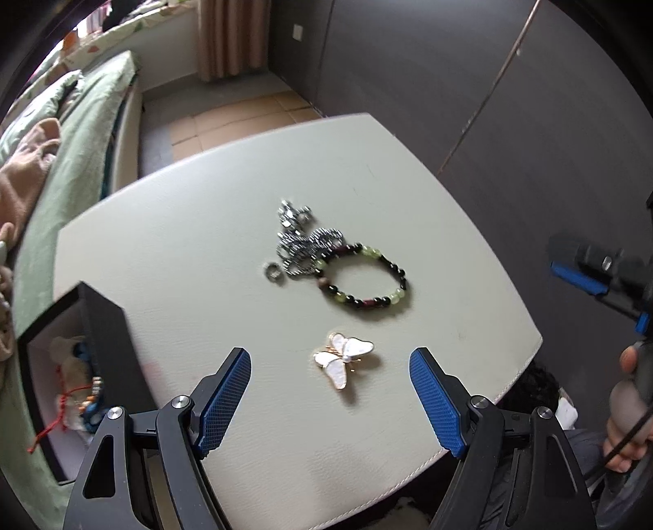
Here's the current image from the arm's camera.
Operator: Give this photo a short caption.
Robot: Gripper over jewelry on a white surface
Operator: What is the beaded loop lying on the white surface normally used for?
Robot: It is normally worn around the wrist as jewelry.
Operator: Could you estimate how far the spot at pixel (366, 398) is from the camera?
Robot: approx. 15.8 centimeters
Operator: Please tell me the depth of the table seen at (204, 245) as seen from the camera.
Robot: approx. 18.5 centimeters
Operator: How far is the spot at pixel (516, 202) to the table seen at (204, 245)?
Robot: approx. 60.5 centimeters
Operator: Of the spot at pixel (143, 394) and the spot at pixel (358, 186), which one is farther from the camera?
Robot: the spot at pixel (358, 186)
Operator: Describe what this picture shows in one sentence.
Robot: Two black gripper fingers with blue pads reach over a white surface holding a butterfly-shaped ornament, a beaded bracelet and a silver-colored chain-like piece, with an open dark box to the left and a bed behind it.
